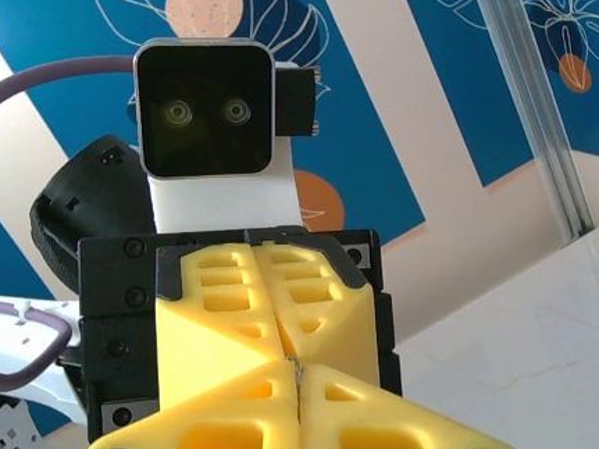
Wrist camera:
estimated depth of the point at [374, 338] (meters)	0.124
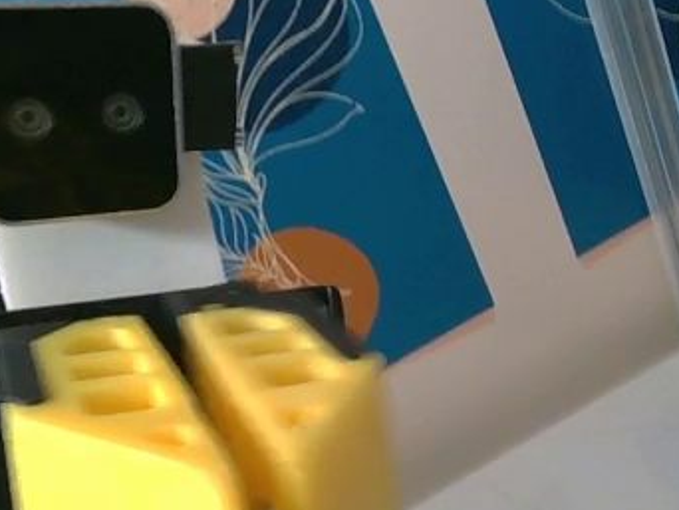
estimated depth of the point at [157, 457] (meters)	0.092
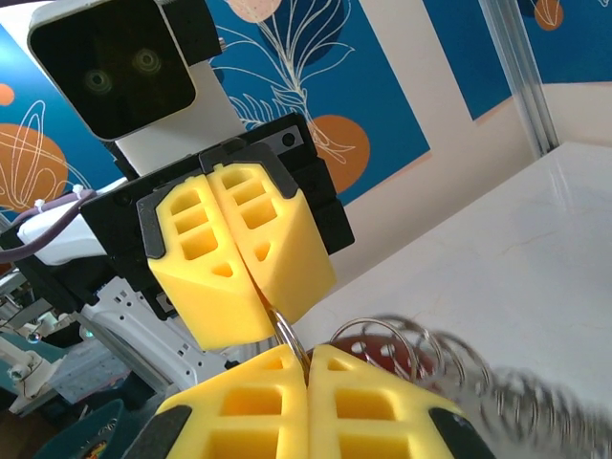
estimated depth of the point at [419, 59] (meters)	0.734
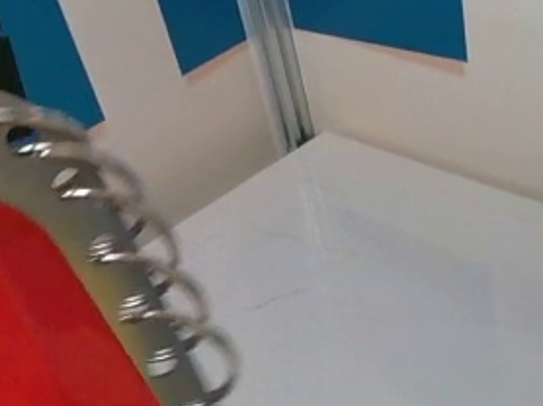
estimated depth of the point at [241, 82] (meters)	0.952
